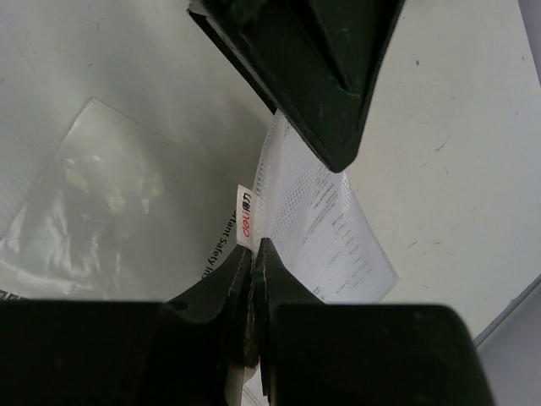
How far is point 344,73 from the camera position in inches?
4.44

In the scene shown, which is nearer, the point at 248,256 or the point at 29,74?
the point at 248,256

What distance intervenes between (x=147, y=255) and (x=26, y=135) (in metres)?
0.137

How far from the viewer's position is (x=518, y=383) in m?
0.462

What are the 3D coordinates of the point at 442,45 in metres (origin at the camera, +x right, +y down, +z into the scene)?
(0.223, -0.212, 0.426)

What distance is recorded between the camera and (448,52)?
43.0 cm

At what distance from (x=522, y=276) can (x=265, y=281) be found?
0.581m

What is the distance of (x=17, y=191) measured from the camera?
0.868 feet

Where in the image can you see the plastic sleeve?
[325,222]

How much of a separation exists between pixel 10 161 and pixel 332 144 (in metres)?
0.268

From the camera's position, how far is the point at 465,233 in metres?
0.458

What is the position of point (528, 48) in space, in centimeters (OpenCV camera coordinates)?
(38.4, -23.7, 48.8)

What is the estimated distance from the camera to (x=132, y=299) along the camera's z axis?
294mm

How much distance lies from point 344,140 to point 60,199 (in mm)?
248

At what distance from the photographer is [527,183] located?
50.4 cm

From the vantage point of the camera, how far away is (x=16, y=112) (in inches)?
10.33

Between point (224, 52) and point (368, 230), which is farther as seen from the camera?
point (368, 230)

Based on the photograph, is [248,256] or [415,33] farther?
[415,33]
